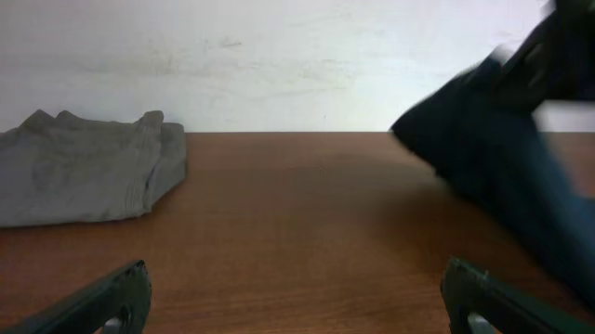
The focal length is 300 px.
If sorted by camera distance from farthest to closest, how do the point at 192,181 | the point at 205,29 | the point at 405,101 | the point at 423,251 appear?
the point at 405,101
the point at 205,29
the point at 192,181
the point at 423,251

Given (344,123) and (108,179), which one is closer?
(108,179)

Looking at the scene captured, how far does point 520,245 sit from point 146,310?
0.425 m

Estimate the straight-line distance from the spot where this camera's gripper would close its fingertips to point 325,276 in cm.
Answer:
23.5

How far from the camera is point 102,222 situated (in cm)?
36.7

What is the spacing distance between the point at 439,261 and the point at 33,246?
17.77 inches

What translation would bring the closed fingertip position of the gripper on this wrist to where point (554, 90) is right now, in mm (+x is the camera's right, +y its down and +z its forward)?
(180, -88, 113)

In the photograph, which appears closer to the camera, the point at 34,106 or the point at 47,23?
the point at 47,23

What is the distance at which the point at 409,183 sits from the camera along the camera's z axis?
482 millimetres

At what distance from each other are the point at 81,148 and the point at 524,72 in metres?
0.570

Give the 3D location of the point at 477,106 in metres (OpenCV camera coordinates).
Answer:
(0.184, -0.063, 0.307)

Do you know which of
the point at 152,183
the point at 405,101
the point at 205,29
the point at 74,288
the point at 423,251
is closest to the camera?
the point at 74,288

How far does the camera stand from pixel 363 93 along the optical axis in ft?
2.008

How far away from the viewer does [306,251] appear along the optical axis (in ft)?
1.122

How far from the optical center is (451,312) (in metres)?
0.090

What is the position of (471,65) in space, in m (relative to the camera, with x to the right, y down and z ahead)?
(0.353, -0.209, 0.608)

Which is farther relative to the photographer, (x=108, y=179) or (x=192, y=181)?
(x=192, y=181)

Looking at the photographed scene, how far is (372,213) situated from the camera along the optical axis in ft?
1.345

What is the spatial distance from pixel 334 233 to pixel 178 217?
19.7 cm

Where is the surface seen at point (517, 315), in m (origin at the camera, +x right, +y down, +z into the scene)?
(0.047, 0.032, 0.064)

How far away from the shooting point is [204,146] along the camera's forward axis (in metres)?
0.561

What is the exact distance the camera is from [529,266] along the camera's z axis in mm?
339

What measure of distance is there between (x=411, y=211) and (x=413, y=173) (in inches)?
4.51

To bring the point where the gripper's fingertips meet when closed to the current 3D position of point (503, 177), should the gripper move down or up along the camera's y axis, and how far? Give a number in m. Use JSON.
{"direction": "up", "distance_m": 0.023}

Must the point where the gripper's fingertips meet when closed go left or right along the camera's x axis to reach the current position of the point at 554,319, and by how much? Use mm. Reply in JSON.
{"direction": "right", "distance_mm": 51}

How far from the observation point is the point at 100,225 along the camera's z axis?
36.1 centimetres

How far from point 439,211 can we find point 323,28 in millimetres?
368
